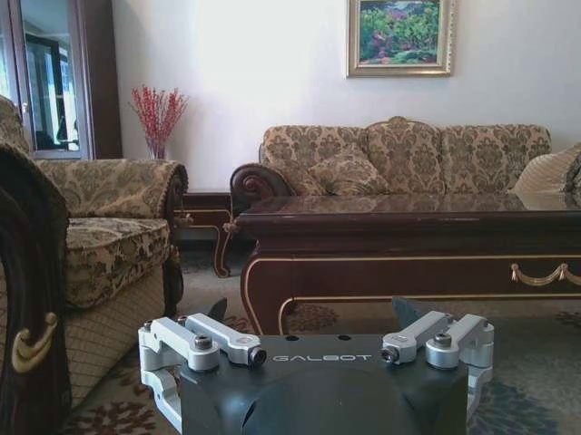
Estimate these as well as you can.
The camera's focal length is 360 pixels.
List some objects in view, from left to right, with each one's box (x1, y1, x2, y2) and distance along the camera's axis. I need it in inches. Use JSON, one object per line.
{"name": "brown floral sofa", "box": [0, 97, 187, 434], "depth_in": 32.7}
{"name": "dark wooden glass cabinet", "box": [0, 0, 122, 159], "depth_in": 94.5}
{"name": "floral carpet", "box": [62, 251, 581, 435], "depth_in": 38.2}
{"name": "red flower bouquet", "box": [130, 85, 187, 160], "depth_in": 103.9}
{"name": "glass vase", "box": [146, 138, 165, 160], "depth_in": 102.7}
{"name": "wooden side table", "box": [175, 190, 232, 277], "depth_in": 79.6}
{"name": "brown floral sofa", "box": [231, 117, 551, 206], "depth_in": 97.6}
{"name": "patterned throw pillow", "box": [309, 149, 388, 196], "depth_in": 89.5}
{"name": "gold framed painting", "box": [347, 0, 457, 77], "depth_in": 105.1}
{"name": "patterned throw pillow", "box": [511, 143, 581, 194], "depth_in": 81.7}

